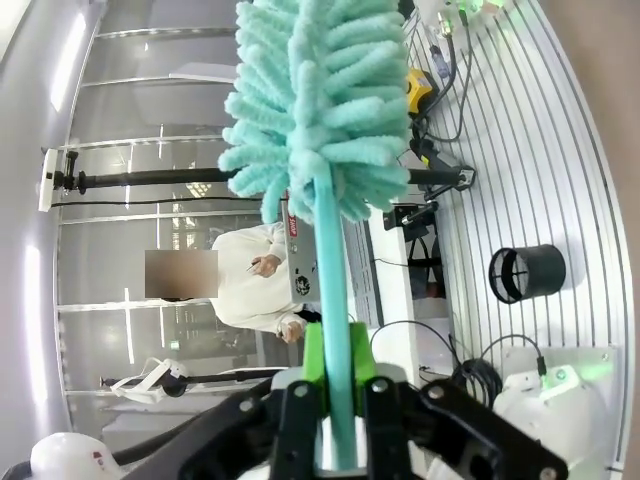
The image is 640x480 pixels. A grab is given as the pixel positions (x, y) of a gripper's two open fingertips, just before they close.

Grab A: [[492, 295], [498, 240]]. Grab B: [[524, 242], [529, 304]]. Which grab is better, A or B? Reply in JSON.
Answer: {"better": "B", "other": "slips"}

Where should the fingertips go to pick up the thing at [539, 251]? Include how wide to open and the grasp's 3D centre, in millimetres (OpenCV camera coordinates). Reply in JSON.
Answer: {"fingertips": [[517, 243], [524, 304]], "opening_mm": 90, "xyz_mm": [296, 37, 471]}

